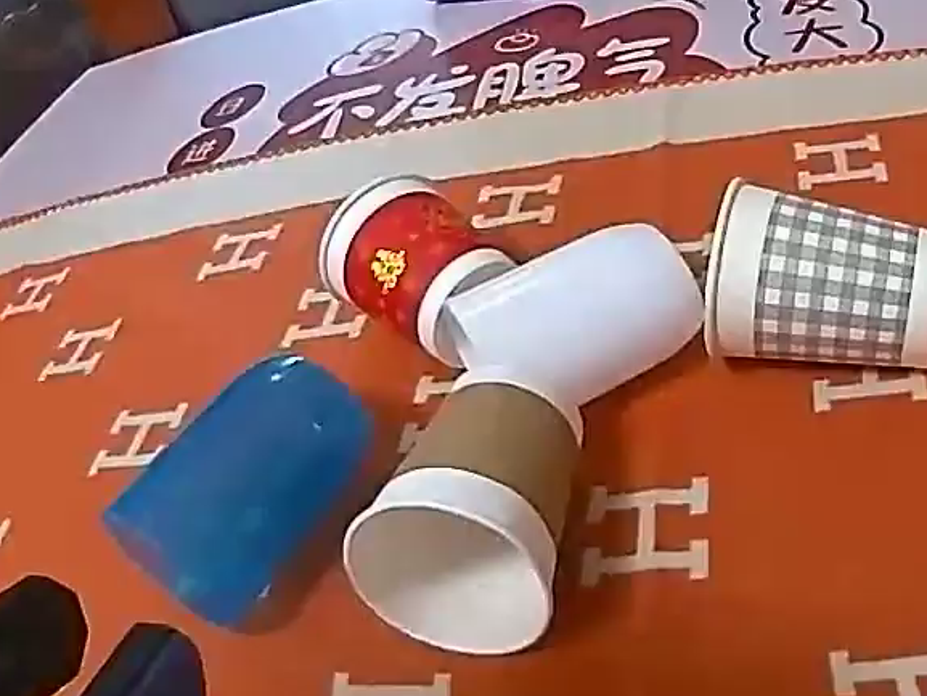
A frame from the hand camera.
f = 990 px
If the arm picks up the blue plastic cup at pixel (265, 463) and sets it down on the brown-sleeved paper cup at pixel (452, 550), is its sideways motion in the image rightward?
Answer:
yes
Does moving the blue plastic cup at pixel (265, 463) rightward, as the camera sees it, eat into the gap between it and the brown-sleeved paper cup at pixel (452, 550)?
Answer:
yes
